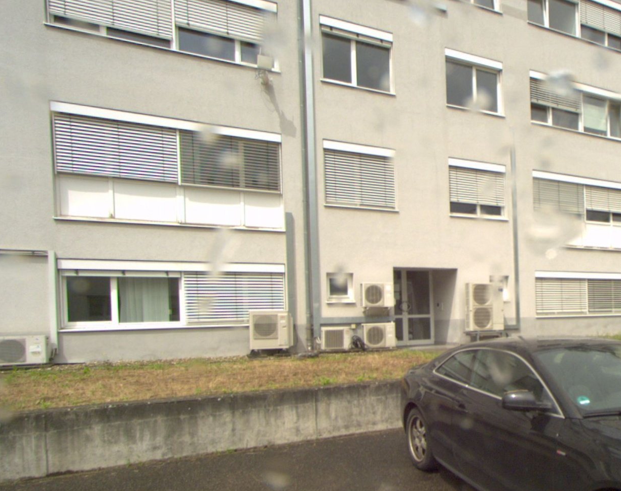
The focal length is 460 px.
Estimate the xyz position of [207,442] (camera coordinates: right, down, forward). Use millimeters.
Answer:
(-1140, 2251, 5556)

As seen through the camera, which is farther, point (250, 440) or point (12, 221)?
point (12, 221)

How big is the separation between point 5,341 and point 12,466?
5845 millimetres

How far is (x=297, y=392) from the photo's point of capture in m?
6.55

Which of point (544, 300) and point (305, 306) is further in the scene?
point (544, 300)

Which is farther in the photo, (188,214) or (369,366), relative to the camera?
(188,214)

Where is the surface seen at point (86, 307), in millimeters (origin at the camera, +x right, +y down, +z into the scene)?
(-4291, 1351, 11000)

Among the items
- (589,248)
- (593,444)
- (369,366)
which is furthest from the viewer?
(589,248)

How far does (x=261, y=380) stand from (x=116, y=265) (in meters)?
4.68

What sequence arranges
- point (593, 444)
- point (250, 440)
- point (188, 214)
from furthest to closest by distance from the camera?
point (188, 214), point (250, 440), point (593, 444)

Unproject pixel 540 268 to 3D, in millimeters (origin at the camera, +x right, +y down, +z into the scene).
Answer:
(6842, 502, 12776)

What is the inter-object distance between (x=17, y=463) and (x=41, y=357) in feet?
17.4

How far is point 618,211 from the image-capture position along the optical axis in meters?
13.7

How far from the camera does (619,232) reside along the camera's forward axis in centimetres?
1372

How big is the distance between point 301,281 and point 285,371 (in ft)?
9.66

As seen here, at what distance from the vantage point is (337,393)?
246 inches

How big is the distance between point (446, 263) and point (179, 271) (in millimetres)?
6392

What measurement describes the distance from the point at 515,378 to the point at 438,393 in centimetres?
115

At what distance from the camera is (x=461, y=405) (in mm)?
3502

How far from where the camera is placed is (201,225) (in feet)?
37.9

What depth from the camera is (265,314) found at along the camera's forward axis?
1139 cm

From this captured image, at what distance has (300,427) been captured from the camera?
574 centimetres

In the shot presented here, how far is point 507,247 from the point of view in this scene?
1266 centimetres
